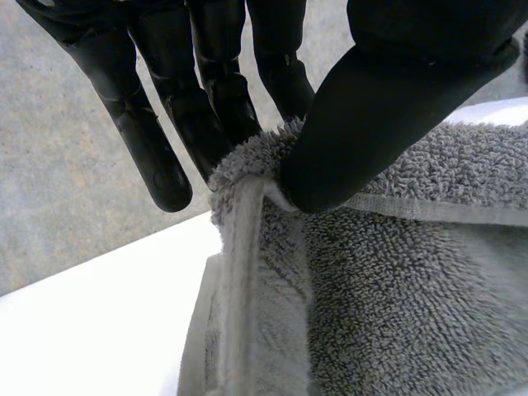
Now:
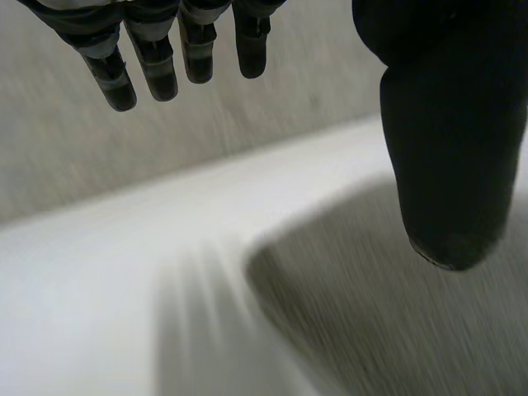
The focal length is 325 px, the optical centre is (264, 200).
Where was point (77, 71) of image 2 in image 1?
[112, 120]
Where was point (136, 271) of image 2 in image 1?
[197, 299]
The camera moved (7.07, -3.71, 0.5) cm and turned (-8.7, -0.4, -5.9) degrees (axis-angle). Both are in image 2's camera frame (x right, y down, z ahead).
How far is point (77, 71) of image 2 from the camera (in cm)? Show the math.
In image 1: (112, 120)
Lens distortion: small
With the camera's turn undone = (112, 120) rotated by (8.7, 0.4, 5.9) degrees = (119, 49)
Shift in x = 119 - 77 = 42 px
Pixels from centre = 119 - 264 = -145 px
Depth = (focal length * move right - pixels from centre * move ahead) / shift = (325 * 7.07 - (-145) * 0.5) / 42 = (2297.75 - (-72.5)) / 42 = 2370.25 / 42 = 56.4 cm
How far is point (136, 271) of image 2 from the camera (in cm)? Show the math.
In image 1: (197, 299)
Lens distortion: small
With the camera's turn undone = (197, 299) rotated by (8.7, 0.4, 5.9) degrees = (194, 240)
Shift in x = 194 - 136 = 58 px
Pixels from centre = 194 - 264 = -70 px
Depth = (focal length * move right - pixels from centre * move ahead) / shift = (325 * 7.07 - (-70) * 0.5) / 58 = (2297.75 - (-35)) / 58 = 2332.75 / 58 = 40.2 cm
